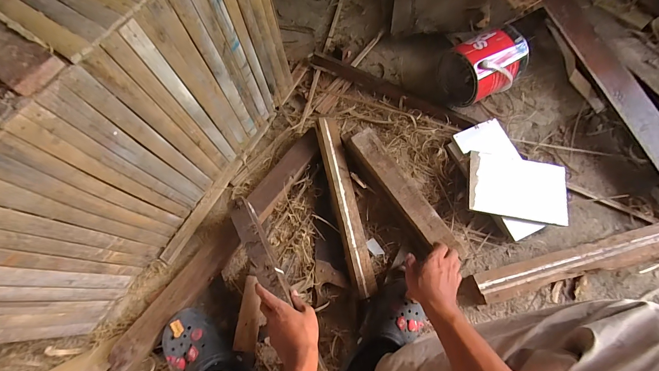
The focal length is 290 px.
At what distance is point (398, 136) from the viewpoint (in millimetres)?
779

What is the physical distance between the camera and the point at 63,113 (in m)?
0.391

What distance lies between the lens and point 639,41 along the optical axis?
80.7 cm

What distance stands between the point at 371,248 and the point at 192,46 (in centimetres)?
56.1

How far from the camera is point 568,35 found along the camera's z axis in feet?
2.565

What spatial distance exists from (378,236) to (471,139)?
1.110ft

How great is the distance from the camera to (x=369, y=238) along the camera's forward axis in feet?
2.381

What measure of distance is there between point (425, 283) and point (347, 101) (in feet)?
1.845

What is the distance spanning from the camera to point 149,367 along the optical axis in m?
0.625

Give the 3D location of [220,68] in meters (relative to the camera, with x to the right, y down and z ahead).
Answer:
(-0.214, -0.231, 0.578)

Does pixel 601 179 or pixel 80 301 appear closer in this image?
pixel 80 301

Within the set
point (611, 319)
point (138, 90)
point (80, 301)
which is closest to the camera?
point (611, 319)

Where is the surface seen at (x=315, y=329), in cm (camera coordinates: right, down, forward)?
(-2.4, 24.0, 49.0)

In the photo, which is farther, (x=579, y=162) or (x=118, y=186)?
(x=579, y=162)

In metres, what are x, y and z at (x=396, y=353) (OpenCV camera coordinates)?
(0.118, 0.298, 0.521)

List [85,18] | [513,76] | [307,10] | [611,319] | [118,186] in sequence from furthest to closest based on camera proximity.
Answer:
[307,10] > [513,76] > [118,186] > [85,18] > [611,319]

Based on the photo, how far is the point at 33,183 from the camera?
0.404 m

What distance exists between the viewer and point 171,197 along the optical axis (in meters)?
0.644

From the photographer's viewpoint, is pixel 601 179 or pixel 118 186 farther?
pixel 601 179

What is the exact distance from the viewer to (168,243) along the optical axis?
2.316ft

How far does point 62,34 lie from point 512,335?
0.741 meters

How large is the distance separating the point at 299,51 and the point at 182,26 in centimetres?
52.4

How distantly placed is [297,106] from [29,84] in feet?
1.895
